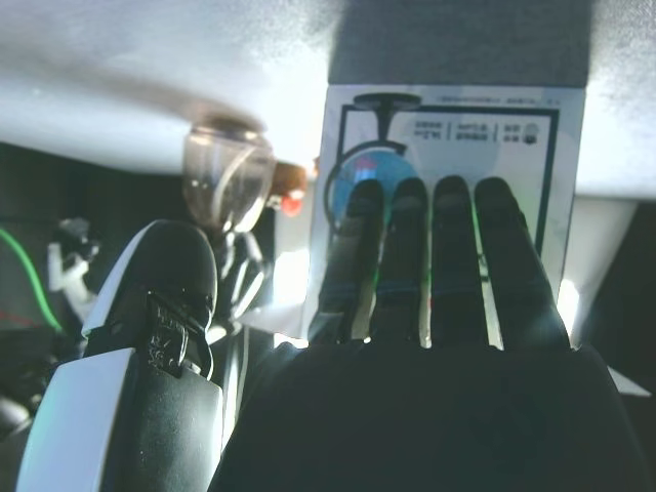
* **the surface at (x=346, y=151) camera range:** 0.196 metres
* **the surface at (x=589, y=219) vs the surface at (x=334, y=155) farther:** the surface at (x=589, y=219)
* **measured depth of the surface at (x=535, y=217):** 0.172 metres
